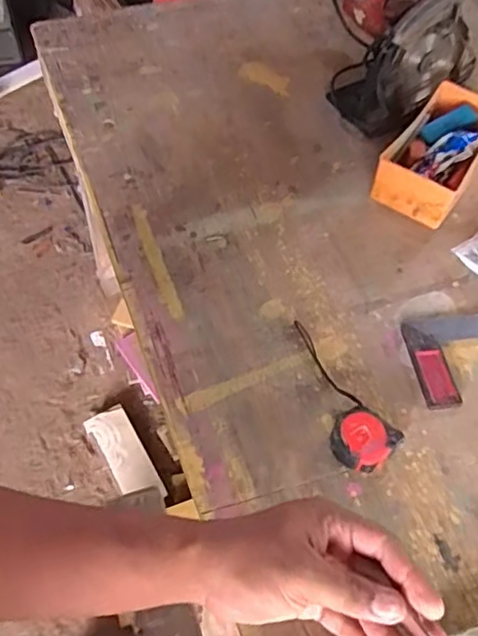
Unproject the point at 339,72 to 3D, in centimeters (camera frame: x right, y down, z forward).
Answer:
(18.2, -44.6, 111.1)

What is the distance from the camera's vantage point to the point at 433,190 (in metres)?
0.901

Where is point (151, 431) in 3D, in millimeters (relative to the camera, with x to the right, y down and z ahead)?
(-225, 292, 1592)

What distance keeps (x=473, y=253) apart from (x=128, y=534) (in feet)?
2.194

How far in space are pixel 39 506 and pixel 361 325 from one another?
52.2cm

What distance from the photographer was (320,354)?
804 millimetres

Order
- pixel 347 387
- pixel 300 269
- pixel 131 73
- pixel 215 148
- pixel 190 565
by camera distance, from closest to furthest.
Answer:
pixel 190 565
pixel 347 387
pixel 300 269
pixel 215 148
pixel 131 73

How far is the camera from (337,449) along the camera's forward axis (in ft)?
2.302

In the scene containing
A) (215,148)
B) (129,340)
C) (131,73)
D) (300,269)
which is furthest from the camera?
(129,340)

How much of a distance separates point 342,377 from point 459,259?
0.868ft

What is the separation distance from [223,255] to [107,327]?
37.26 inches

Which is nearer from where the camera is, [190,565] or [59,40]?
[190,565]

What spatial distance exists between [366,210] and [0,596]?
0.744m

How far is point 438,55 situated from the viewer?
1024mm

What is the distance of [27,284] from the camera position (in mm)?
1918

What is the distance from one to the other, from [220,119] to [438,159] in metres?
0.367

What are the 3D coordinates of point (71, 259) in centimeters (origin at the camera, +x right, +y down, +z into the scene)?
(-54.4, -19.1, 198.2)

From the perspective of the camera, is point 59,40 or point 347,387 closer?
point 347,387

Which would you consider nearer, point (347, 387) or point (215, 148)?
point (347, 387)

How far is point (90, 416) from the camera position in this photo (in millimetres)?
1641

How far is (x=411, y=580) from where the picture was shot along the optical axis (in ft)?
1.292

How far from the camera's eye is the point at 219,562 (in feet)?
1.302

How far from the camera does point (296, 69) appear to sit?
1139 mm
